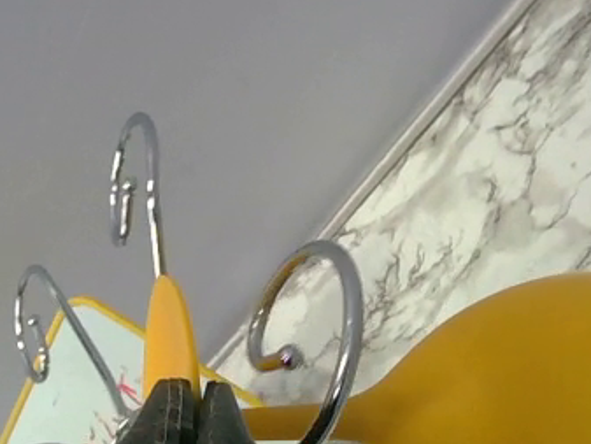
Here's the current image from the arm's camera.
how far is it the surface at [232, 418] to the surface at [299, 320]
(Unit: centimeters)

57.7 cm or so.

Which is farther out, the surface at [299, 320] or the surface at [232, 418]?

The surface at [299, 320] is further.

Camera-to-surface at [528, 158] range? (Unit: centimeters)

Estimated at 52.7 cm.

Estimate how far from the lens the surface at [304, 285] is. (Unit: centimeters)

69.2 cm.

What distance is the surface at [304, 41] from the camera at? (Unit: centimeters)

Somewhere near 54.2 cm.

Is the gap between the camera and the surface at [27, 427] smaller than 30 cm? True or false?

false

